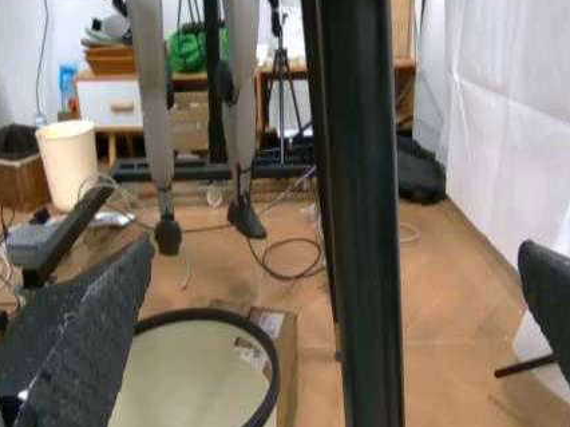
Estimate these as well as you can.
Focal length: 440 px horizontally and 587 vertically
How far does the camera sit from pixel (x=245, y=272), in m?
Estimated at 1.554 m.
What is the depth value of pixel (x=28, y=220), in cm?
It's about 194.4 cm away.
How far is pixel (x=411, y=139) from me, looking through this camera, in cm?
I'd say 227.5 cm.
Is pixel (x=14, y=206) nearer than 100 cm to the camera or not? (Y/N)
N
